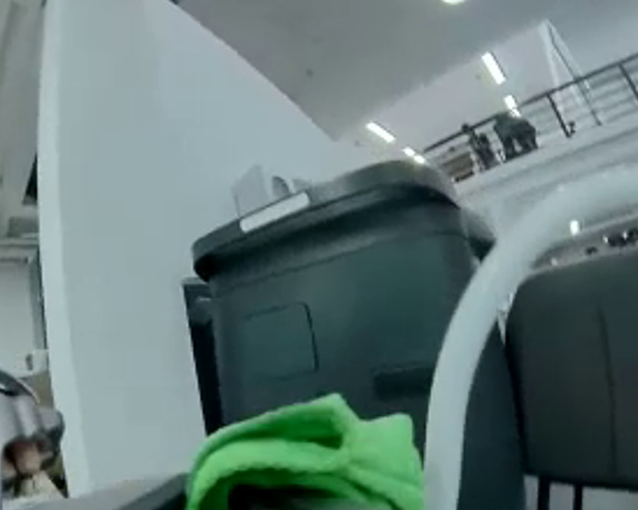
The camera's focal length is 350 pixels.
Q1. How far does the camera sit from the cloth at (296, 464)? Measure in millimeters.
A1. Estimated at 82 mm.

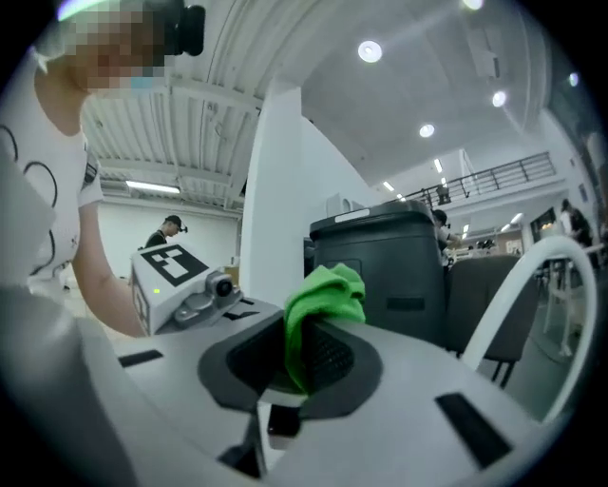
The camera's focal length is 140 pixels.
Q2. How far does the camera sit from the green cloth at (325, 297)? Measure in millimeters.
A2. Estimated at 92 mm.

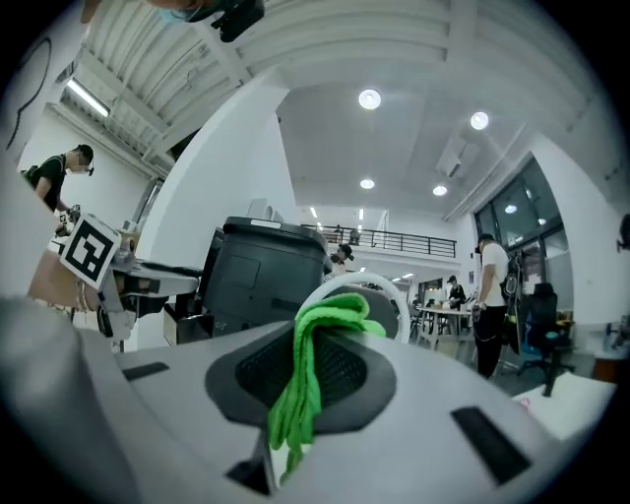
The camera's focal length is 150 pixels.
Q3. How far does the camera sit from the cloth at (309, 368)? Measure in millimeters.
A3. Estimated at 95 mm.

